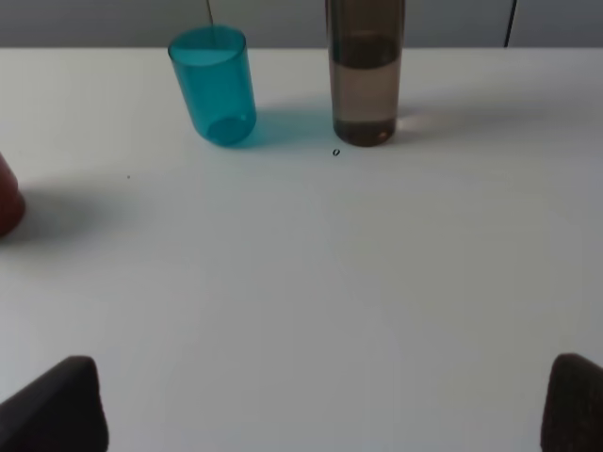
How far back from the lens is point (478, 123)? Use inches. Reply in plain English.
The depth at point (478, 123) is 21.7 inches.

Distance of point (532, 399) from the lens? Use inches. Reply in plain English.
The range from the camera to point (532, 399) is 14.2 inches.

Would you say point (398, 47) or point (342, 411) is farther from the camera? Reply in plain English.
Of point (398, 47) and point (342, 411), the one farther from the camera is point (398, 47).

Check: the tall smoky plastic bottle near (365, 85) nearer than 30 inches to camera?
Yep.

